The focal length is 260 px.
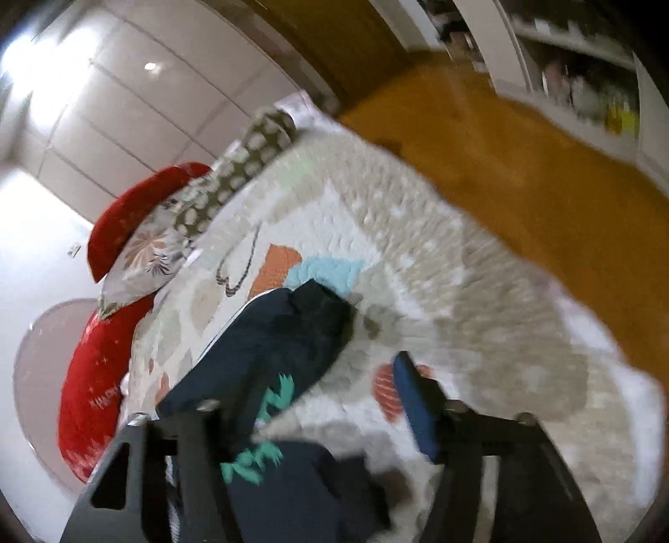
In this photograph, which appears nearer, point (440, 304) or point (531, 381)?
point (531, 381)

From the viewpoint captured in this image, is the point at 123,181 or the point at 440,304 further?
the point at 123,181

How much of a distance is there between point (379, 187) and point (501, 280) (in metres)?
0.172

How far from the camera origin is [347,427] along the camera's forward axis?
6.79 inches

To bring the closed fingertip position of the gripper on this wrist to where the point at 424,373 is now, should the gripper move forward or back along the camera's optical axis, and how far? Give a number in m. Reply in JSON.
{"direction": "forward", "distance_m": 0.031}

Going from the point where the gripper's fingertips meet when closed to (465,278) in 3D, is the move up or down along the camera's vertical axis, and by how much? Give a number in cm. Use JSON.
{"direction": "up", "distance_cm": 4.3}

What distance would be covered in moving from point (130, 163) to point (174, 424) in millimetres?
2380

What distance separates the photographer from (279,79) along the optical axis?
142.1 centimetres

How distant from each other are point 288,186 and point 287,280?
0.659 feet

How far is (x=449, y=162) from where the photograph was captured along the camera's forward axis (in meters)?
0.976

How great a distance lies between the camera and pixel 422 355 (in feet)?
0.546

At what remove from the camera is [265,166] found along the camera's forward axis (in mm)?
539

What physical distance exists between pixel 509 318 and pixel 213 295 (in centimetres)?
41.3

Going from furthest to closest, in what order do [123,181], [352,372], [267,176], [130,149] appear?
[123,181] > [130,149] > [267,176] > [352,372]

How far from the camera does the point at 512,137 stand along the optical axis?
799 mm

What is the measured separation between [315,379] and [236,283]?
0.224 meters

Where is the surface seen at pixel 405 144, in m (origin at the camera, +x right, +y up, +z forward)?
(0.413, 0.784, 1.208)

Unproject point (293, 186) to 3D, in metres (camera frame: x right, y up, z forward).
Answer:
(-0.059, 0.163, 0.389)

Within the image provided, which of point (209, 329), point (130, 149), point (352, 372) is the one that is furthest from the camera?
point (130, 149)

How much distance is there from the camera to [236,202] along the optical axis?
54.8 cm

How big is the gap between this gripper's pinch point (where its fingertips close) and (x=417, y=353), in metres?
0.073

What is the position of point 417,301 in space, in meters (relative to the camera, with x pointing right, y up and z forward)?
(0.066, -0.010, 0.187)

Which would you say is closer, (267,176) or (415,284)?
(415,284)

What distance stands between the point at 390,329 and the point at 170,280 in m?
0.694

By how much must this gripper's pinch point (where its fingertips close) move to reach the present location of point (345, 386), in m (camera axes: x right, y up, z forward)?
(0.010, -0.040, 0.061)

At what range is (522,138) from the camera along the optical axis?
30.00 inches

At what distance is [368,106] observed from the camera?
1.701 metres
